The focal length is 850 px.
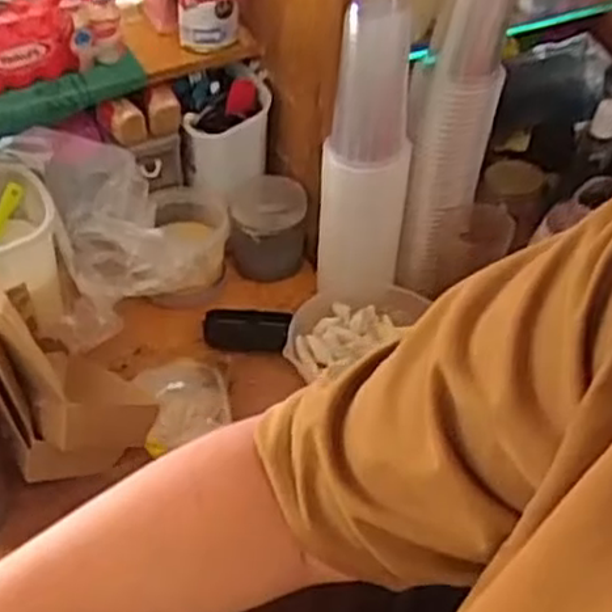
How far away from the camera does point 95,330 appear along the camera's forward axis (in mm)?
922

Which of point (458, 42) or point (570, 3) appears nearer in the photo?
point (458, 42)

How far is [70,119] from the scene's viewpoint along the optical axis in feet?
3.357

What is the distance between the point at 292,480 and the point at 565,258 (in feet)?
0.522

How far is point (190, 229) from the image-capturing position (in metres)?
1.059

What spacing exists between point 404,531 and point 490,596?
0.072 meters

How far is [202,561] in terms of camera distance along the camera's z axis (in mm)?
430

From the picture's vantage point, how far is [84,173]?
1.010 m

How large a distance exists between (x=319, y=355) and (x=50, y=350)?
305 millimetres

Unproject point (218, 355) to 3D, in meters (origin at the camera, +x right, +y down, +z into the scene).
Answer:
(-0.103, 0.058, 0.979)

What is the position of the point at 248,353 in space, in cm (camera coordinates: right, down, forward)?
(-7.0, 5.7, 100.3)

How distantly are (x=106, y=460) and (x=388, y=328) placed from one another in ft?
1.186

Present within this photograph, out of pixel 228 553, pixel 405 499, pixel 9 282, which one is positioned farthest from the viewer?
pixel 9 282

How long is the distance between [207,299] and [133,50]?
30.9cm

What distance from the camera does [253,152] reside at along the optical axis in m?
1.075

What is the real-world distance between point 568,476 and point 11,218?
33.08 inches

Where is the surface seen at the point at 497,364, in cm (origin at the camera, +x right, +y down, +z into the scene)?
(6.8, 2.3, 33.2)

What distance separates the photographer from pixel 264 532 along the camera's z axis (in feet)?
1.426

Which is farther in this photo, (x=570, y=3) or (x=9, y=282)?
(x=570, y=3)

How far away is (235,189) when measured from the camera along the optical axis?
1089mm

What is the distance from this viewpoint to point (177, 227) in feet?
3.466

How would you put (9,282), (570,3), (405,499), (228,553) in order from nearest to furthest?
(405,499) < (228,553) < (9,282) < (570,3)
